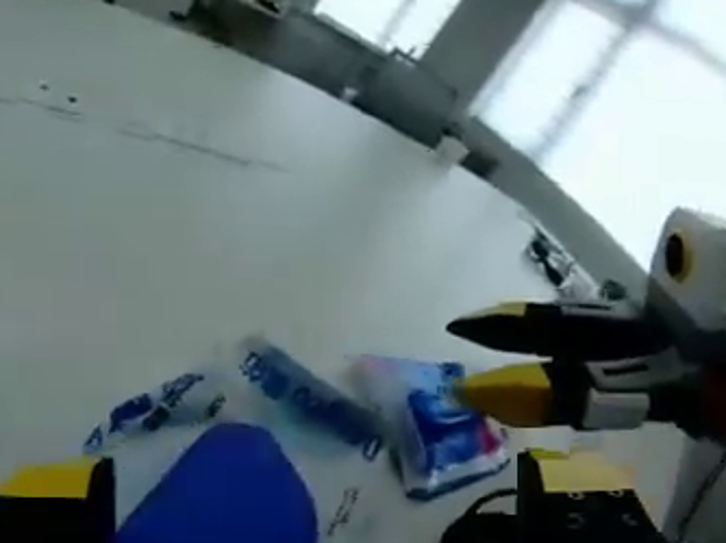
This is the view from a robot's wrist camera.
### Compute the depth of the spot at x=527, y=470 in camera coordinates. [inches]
4.2 inches.

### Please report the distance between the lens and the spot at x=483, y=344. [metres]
0.275 metres from the camera.

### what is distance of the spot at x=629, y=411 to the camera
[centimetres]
18.5 centimetres, roughly.

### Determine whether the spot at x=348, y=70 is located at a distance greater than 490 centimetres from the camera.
no

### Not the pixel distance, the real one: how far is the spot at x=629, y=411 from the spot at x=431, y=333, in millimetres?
Looks like 261 millimetres.

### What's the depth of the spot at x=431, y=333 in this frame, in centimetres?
43.8 centimetres or so.

